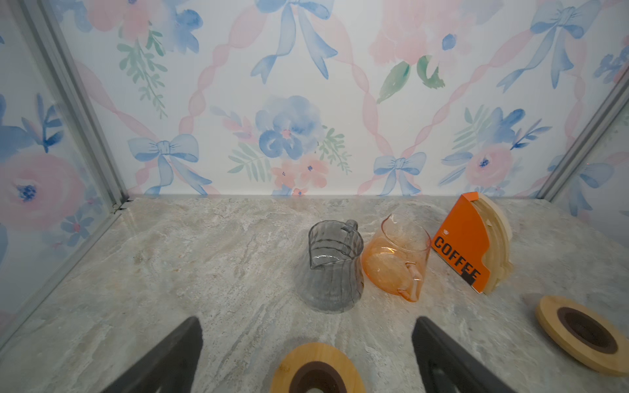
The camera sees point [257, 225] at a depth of 45.8 cm.
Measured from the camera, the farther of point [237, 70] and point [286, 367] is point [237, 70].
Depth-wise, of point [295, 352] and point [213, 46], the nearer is point [295, 352].
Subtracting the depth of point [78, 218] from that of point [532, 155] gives 19.1 cm.
